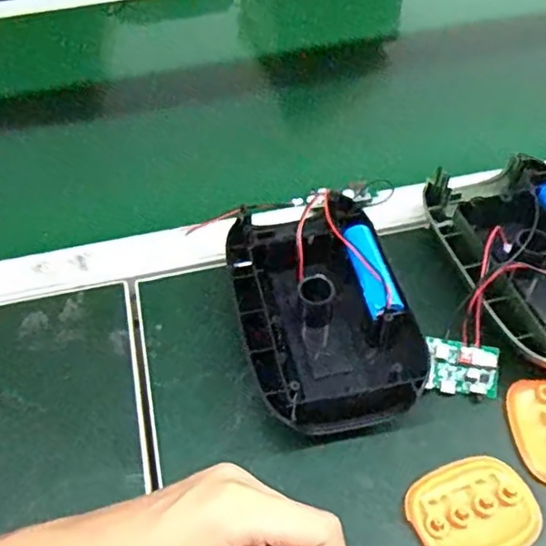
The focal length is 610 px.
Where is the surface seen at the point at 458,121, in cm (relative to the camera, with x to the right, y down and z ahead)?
(28.9, -23.8, 97.1)

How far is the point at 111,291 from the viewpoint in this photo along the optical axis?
0.412 metres

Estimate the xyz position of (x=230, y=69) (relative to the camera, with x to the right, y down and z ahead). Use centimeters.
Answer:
(-5.6, -26.3, 77.9)

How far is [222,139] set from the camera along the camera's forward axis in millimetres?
826

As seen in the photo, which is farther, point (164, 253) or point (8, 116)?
point (8, 116)

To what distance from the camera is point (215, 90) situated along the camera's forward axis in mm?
781

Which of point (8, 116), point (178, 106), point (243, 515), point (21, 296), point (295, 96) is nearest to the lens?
point (243, 515)

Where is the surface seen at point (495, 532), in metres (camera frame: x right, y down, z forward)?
(0.107, 0.126, 0.309)

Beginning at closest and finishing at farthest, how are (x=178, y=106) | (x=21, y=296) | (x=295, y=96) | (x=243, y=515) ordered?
(x=243, y=515), (x=21, y=296), (x=178, y=106), (x=295, y=96)

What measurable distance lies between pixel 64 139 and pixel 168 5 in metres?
0.250

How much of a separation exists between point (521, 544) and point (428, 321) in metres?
0.181

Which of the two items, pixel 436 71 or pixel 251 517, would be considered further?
pixel 436 71

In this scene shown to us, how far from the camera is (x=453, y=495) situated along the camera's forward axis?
12.56 inches

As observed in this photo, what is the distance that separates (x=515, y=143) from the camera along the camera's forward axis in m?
1.003

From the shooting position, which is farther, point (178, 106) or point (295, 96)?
point (295, 96)

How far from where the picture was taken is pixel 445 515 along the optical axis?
0.313 meters

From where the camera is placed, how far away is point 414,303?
463 mm

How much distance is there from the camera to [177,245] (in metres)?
0.438

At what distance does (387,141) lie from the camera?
96.1 cm

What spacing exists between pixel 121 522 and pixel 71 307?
7.15 inches

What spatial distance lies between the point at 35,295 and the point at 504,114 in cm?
81.5

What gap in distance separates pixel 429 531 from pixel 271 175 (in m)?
0.660

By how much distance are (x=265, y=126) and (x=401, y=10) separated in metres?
0.250
